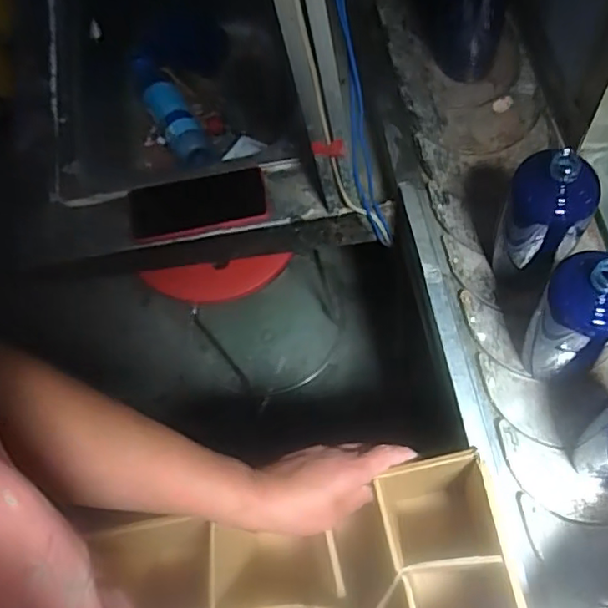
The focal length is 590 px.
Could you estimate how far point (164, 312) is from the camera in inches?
56.21

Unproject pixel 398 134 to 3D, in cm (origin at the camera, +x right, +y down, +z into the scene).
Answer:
(12.0, -20.8, 73.5)

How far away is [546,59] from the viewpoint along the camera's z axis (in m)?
0.753

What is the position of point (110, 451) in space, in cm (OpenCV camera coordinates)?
(-12.4, 9.8, 41.3)

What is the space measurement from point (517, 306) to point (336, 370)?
0.748 metres

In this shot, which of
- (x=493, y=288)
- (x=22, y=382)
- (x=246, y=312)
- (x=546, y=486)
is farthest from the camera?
(x=246, y=312)

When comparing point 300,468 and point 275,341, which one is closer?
point 300,468

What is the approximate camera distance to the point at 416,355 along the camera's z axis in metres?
1.305

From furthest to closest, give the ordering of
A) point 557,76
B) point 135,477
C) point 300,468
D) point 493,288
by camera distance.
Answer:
1. point 557,76
2. point 493,288
3. point 300,468
4. point 135,477

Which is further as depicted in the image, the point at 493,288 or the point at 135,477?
the point at 493,288

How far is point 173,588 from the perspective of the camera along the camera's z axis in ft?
2.094

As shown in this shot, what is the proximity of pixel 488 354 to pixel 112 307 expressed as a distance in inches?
40.14

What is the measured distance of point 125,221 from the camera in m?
0.782

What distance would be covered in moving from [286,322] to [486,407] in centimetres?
83.5

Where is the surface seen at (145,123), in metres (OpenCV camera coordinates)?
(-0.242, -0.285, 1.021)

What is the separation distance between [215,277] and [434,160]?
446 mm

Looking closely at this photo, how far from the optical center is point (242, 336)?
1.393m

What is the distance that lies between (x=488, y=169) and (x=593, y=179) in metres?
0.204

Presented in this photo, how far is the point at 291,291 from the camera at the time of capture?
4.661 ft

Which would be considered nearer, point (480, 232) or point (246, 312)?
point (480, 232)

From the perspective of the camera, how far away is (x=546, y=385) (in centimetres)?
60.2

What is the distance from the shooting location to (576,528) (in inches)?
20.98

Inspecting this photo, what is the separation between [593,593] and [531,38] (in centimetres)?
67.7
